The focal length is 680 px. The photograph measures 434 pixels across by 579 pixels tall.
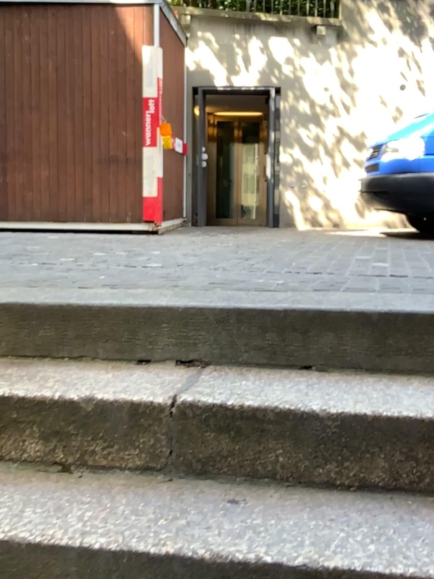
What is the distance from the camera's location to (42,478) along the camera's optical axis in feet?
4.95

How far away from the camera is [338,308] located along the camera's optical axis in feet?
5.63

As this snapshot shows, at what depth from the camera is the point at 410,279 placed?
213cm

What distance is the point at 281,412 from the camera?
1439mm

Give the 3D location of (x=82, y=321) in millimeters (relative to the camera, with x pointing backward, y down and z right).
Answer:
(-1856, 84, -359)

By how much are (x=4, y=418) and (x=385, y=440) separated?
0.85 metres

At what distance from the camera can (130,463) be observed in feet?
5.06

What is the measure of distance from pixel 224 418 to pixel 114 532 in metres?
0.32

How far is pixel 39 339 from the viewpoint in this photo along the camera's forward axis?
6.14 feet

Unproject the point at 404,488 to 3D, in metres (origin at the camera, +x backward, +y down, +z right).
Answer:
(-1.40, 0.41, 0.38)

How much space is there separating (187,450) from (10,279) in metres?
1.10

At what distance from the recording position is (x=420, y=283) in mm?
2074

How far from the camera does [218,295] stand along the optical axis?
1.96 meters

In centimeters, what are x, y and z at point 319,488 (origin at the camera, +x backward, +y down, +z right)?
(-143, 41, 21)

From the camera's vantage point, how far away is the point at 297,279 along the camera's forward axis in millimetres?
2252
